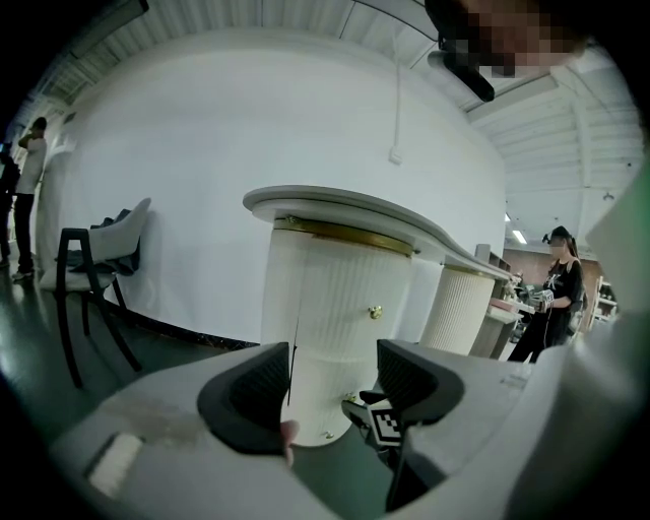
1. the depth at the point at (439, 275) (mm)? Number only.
1050
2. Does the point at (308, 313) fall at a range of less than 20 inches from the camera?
yes
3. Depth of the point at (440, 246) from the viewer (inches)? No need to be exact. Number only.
9
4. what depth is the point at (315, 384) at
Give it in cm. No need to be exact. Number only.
28
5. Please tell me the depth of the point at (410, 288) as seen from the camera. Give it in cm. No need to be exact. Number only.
99
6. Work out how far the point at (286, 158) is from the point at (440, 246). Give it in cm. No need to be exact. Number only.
76
